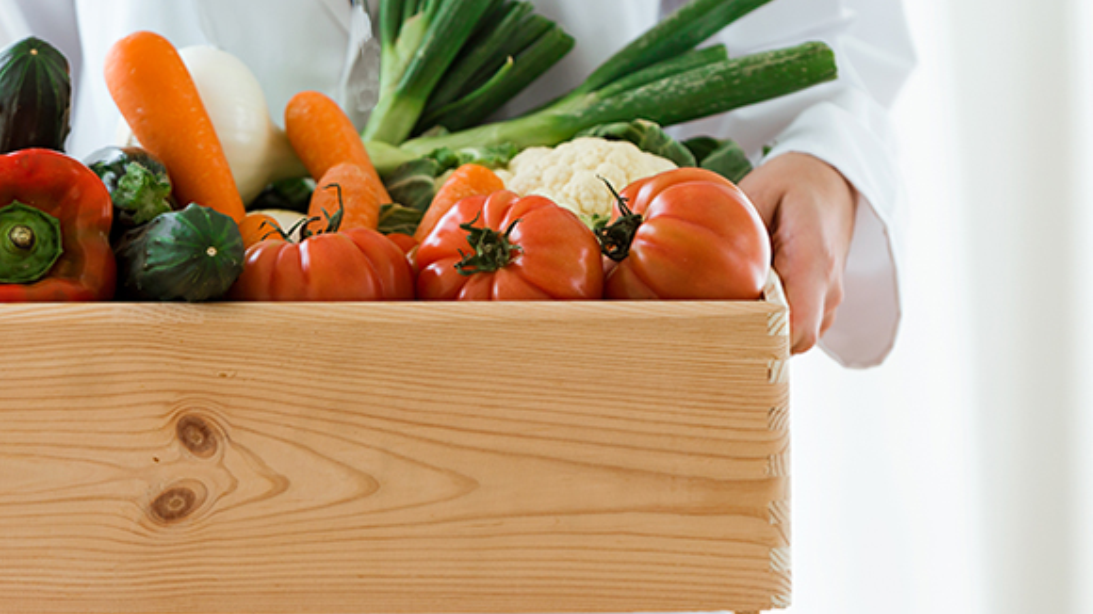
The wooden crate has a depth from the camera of 53.3 cm.
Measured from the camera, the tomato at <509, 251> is 55.8 cm away.
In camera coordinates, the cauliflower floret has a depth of 71.8 cm.
